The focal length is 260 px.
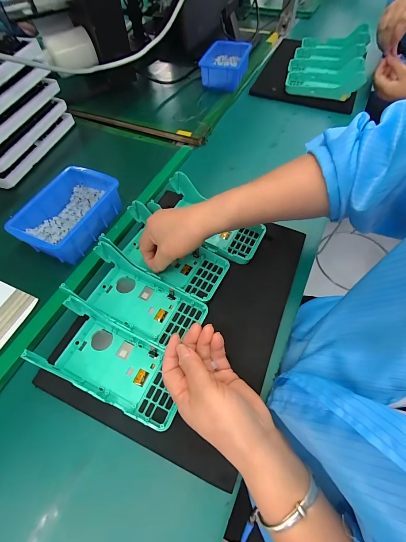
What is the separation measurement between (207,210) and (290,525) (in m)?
0.292

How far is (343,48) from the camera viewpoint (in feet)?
2.281

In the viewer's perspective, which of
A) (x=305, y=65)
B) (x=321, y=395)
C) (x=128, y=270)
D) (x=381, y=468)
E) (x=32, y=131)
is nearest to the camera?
(x=381, y=468)

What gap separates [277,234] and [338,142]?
16.4cm

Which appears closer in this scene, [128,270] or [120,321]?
[120,321]

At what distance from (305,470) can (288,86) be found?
75.7 centimetres

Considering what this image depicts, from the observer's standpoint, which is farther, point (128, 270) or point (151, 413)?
point (128, 270)

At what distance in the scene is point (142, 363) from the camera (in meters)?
0.310

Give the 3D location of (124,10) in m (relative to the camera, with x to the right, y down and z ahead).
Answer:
(-0.213, -0.708, 0.703)

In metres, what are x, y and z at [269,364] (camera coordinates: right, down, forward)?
(0.084, 0.118, 0.326)

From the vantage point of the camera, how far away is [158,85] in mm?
623

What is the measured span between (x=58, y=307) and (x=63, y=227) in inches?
5.07

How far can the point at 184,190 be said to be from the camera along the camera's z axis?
42.9 centimetres

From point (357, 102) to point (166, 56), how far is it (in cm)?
51.1

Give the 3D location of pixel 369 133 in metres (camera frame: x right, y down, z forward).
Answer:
(0.170, -0.141, 0.265)

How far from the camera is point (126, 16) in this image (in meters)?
0.726

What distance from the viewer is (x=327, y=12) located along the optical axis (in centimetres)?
108.0

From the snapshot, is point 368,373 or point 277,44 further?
point 277,44

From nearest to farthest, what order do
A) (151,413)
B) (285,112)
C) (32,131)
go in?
(151,413) → (32,131) → (285,112)

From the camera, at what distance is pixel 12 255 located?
398 mm

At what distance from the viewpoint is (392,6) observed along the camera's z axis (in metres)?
0.556

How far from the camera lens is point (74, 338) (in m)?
0.326

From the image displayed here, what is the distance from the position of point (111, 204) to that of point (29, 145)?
0.256 meters
